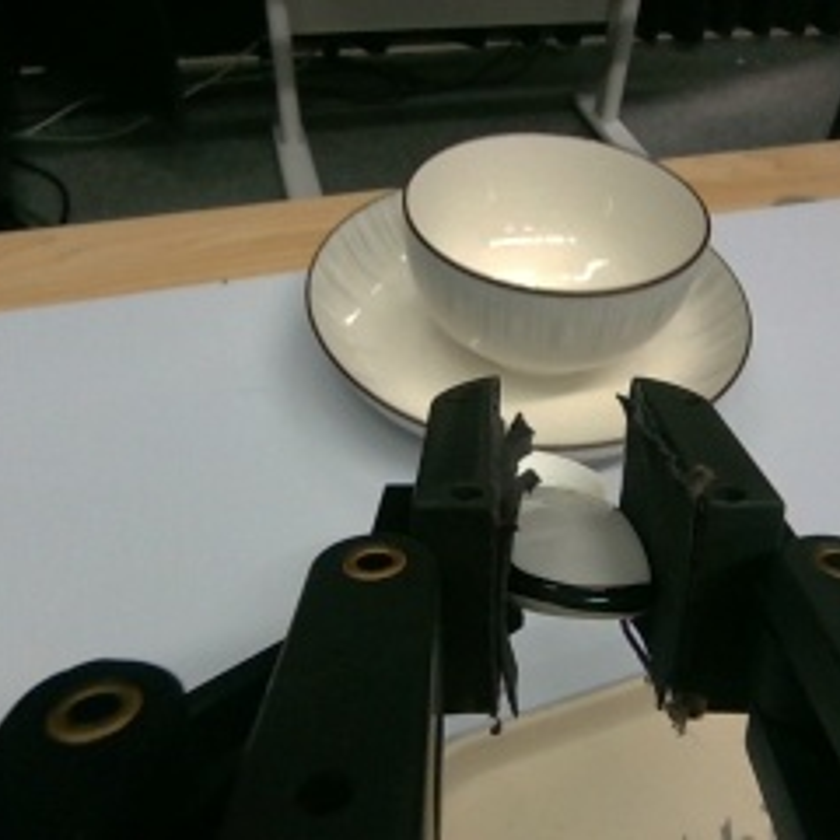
Horizontally in the photo, is the path from the saucer at column 404, row 362 to the bowl at column 558, row 239 to the right or to the left?
[A] right
[B] left
A
Estimate the width of the bowl at column 558, row 239: is it above 20 centimeters?
[A] No
[B] Yes
A
